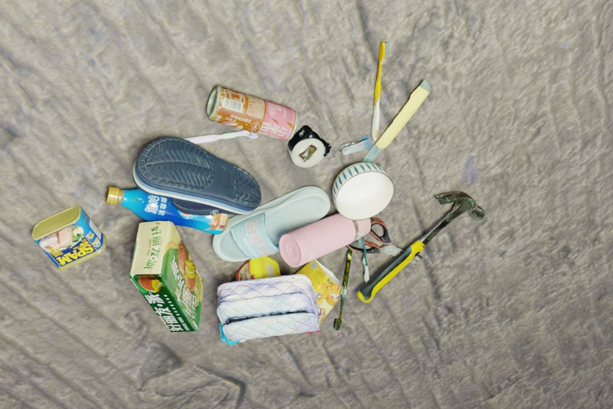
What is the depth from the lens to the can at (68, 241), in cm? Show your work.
Edges: (43, 251), (97, 226)
Physical size across the view ≈ 10.8 cm
Size in pixels = √((97 - 43)² + (251 - 226)²) = 60 px
Focal length ≈ 590 px
Distance from the camera = focal length · physical size / size in pixels = 590 · 10.8 / 60 = 106.2 cm
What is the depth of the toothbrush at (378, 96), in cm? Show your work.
Edges: (385, 41), (372, 143)
Physical size across the view ≈ 18.1 cm
Size in pixels = √((385 - 372)² + (143 - 41)²) = 103 px
Distance from the camera = focal length · physical size / size in pixels = 590 · 18.1 / 103 = 103.7 cm
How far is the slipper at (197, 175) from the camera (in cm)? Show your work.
Edges: (136, 159), (261, 192)
Physical size across the view ≈ 22.1 cm
Size in pixels = √((261 - 136)² + (192 - 159)²) = 129 px
Distance from the camera = focal length · physical size / size in pixels = 590 · 22.1 / 129 = 101.1 cm
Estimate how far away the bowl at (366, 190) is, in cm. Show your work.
Edges: (331, 190), (394, 190)
Physical size across the view ≈ 11.9 cm
Size in pixels = 394 - 331 = 63 px
Distance from the camera = focal length · physical size / size in pixels = 590 · 11.9 / 63 = 111.4 cm
